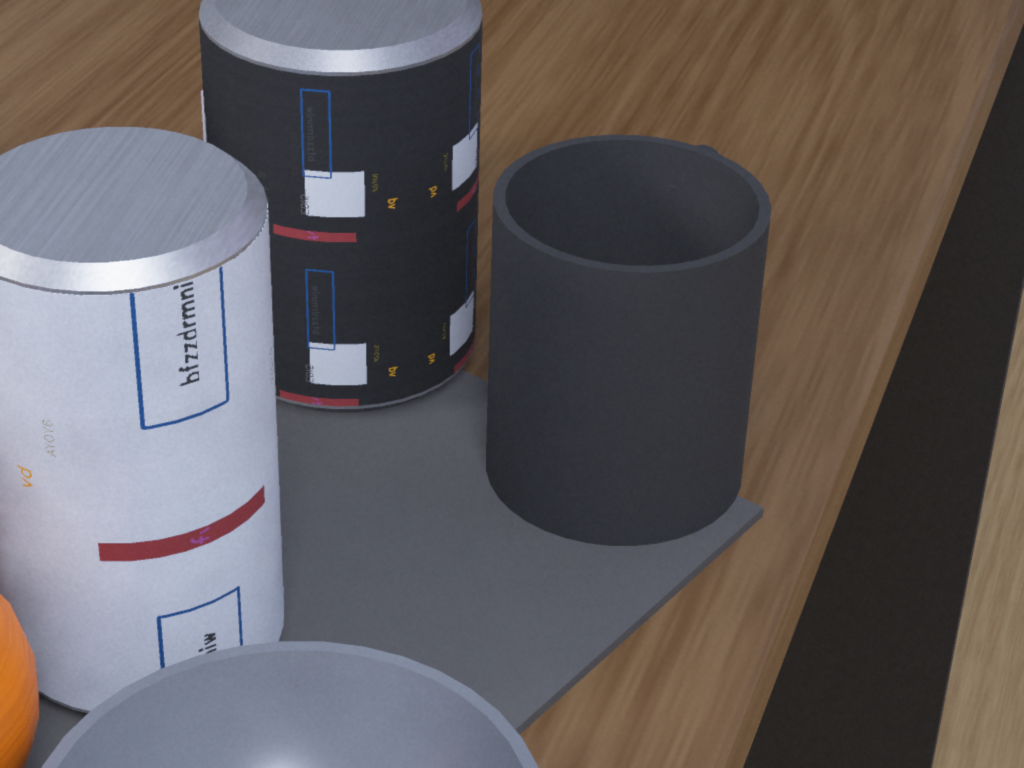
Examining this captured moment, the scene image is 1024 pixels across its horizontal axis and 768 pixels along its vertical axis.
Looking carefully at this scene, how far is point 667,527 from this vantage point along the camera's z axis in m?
0.55

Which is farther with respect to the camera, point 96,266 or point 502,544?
point 502,544

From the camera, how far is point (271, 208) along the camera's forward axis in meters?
0.56

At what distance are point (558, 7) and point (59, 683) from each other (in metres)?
0.42

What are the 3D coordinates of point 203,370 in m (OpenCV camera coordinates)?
(-0.064, -0.003, 0.447)

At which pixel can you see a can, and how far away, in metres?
(357, 184), 0.555 metres

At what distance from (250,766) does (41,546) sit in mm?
66

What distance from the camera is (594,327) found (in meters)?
0.52

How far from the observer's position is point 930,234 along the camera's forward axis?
2.297ft

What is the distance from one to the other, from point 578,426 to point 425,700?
3.81 inches

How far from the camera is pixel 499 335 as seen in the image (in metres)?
0.54

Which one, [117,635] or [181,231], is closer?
[181,231]

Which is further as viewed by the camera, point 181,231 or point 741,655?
point 741,655

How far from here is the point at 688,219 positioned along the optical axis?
0.57 meters

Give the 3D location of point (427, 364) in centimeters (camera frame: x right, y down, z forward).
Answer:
(-2.3, -0.5, 59.6)

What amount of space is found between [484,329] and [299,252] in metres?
0.09

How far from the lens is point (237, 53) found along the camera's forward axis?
544 millimetres

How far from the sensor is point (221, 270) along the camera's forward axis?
438mm
